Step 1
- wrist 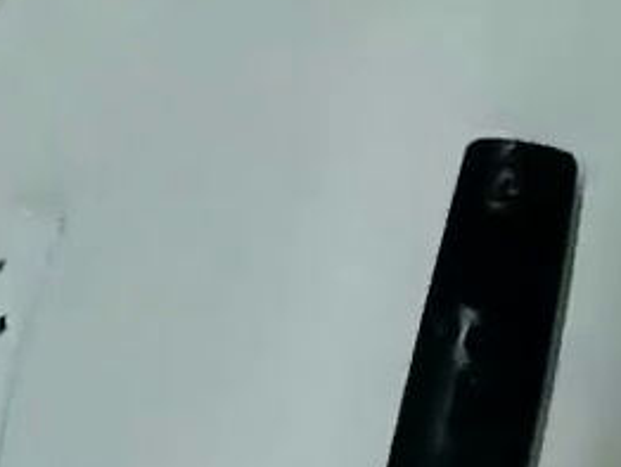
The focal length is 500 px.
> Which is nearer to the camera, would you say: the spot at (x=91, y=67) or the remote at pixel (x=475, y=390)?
remote at pixel (x=475, y=390)
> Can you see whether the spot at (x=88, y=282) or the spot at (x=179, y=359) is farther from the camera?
spot at (x=88, y=282)
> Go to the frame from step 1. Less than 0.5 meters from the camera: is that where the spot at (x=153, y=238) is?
yes
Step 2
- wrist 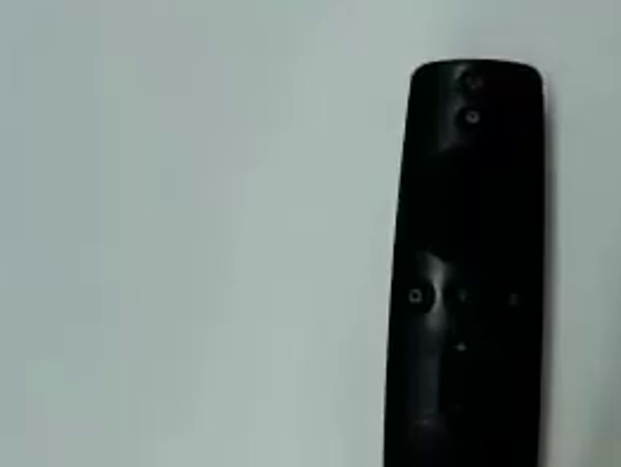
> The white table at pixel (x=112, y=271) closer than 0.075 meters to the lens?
no
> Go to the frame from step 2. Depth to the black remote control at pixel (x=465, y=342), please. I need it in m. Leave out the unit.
0.105
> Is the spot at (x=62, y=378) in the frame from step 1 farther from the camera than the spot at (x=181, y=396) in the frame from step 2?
yes
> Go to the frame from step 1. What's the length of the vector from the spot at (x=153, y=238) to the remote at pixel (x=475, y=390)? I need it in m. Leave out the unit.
0.139
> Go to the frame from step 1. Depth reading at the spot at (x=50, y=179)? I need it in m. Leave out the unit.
0.247
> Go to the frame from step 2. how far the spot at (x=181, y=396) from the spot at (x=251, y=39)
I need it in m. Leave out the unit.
0.123
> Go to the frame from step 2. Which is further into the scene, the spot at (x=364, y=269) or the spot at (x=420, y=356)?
spot at (x=364, y=269)
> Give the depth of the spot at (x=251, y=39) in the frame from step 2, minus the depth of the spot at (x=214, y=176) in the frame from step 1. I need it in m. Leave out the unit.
-0.027
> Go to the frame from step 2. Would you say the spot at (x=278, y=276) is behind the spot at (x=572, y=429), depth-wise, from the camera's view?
yes
